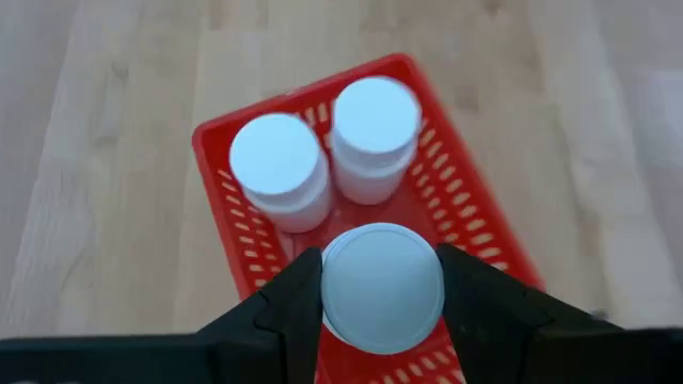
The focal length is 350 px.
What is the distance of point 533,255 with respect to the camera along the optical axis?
0.212 m

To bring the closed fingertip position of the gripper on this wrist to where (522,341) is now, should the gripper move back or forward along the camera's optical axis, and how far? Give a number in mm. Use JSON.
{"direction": "back", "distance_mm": 48}

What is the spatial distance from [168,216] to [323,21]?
7.13 inches

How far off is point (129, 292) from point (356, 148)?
0.164 metres

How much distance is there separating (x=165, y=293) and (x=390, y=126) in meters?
0.163

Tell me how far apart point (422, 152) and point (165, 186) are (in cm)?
16.4

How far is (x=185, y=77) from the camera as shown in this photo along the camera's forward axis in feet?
0.821

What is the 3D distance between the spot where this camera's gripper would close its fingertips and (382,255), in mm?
3

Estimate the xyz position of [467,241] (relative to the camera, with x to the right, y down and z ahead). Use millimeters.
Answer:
(66, 25, 183)

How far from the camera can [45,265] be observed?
8.24 inches

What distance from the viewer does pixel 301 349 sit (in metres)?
0.074

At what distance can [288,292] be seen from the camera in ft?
0.242

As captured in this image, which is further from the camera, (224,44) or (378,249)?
(224,44)

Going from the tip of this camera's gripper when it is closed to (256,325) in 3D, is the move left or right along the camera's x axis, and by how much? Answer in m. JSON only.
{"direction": "left", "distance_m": 0.025}

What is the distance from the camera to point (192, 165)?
22.9 cm

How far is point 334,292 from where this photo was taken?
0.344 feet

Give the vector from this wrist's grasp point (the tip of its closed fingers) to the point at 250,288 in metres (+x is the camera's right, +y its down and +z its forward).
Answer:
(-0.049, 0.020, 0.034)

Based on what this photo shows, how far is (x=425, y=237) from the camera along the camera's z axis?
212 millimetres

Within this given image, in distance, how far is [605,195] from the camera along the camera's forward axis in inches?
8.77

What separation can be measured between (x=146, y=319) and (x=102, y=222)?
0.227 ft

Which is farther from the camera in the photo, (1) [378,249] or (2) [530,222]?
(2) [530,222]

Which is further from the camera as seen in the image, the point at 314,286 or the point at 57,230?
the point at 57,230

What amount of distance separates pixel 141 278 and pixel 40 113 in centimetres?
14.7

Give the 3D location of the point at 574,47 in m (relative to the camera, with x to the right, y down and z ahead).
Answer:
(0.173, -0.111, 0.256)

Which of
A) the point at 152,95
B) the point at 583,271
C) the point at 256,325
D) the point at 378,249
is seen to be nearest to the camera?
the point at 256,325

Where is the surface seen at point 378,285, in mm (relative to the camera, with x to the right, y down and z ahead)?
(10, 27, 105)

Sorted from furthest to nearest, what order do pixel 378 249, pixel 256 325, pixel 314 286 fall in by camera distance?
pixel 378 249 > pixel 314 286 > pixel 256 325
